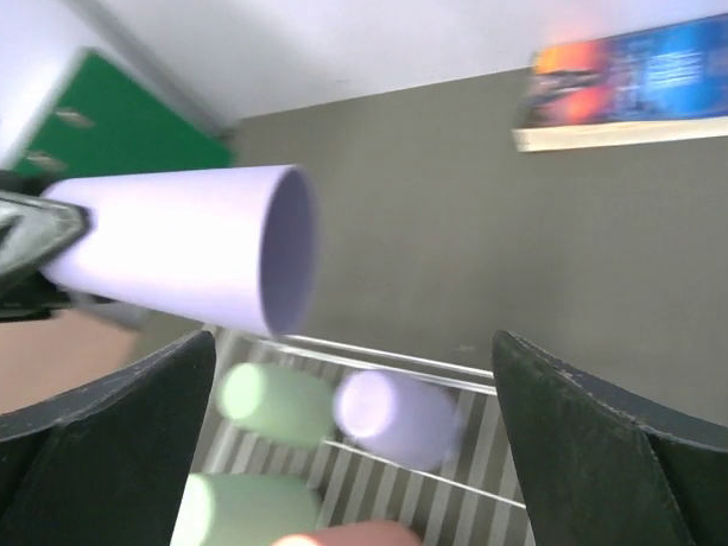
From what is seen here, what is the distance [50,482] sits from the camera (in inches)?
2.74

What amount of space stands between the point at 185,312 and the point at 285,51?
0.65m

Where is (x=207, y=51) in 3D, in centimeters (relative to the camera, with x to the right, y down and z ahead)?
(-27.3, -38.5, 80.6)

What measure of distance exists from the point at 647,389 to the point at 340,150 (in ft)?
1.77

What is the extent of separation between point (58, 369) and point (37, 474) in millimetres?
798

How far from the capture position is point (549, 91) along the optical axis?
558 millimetres

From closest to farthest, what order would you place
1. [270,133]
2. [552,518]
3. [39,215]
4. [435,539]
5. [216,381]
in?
[552,518] → [39,215] → [435,539] → [216,381] → [270,133]

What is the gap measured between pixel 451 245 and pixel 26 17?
2.382ft

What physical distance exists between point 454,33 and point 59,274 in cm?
58.3

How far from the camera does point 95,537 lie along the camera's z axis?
0.08m

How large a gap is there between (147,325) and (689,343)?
766 mm

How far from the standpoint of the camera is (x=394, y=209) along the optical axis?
631 mm

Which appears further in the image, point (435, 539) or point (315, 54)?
point (315, 54)

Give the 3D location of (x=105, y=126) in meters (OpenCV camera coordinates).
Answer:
(-0.409, -0.232, 0.730)

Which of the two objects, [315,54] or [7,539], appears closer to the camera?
[7,539]

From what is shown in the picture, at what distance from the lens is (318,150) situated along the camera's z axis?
2.545 ft

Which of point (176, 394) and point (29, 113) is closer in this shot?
point (176, 394)

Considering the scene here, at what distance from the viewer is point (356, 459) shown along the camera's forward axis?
49.7 centimetres

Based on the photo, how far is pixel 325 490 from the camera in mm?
498

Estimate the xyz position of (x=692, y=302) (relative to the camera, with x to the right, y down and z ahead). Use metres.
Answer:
(0.292, 0.026, 0.408)

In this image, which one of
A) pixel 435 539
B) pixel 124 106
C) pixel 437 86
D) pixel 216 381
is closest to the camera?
pixel 435 539

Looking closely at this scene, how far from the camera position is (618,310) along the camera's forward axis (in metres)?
0.43

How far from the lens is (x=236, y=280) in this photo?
190mm
